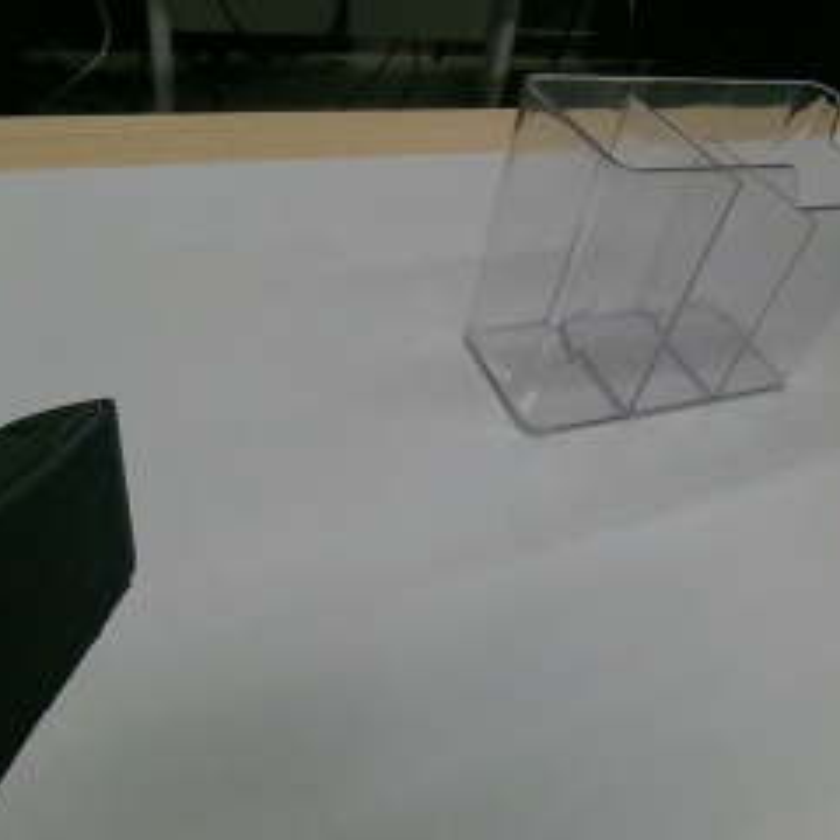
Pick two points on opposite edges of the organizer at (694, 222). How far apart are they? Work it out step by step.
True size ≈ 11.3 cm
Edges: (684, 404), (692, 79)
Size in the image = √((692 - 684)² + (404 - 79)²) = 325 px
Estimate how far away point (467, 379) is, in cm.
28.1
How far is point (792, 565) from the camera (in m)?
0.244
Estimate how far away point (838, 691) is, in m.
0.213
